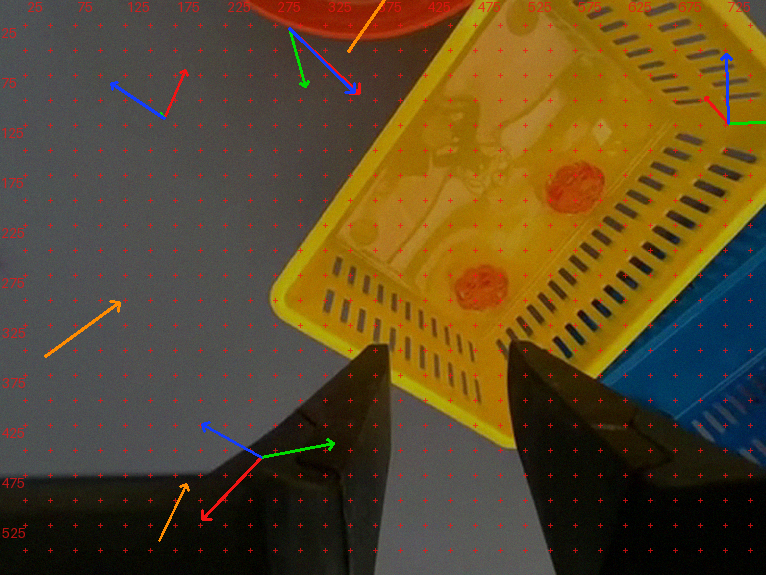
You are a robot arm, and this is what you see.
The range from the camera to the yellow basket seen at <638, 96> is 203 mm.
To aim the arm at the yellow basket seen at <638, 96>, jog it 86 mm right and 55 mm up.
